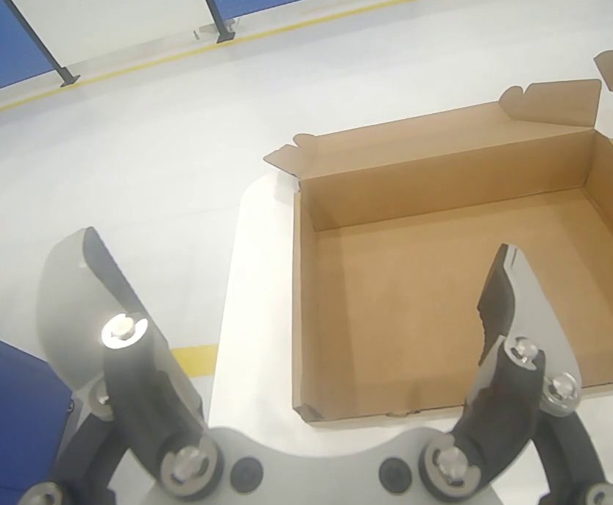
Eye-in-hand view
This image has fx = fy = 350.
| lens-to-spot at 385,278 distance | 0.35 m. |
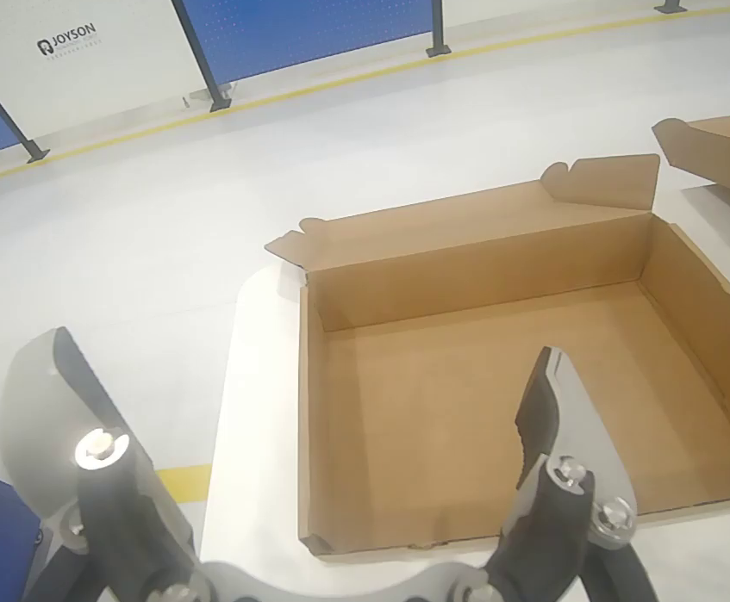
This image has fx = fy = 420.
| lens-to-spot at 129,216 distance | 2.10 m. |
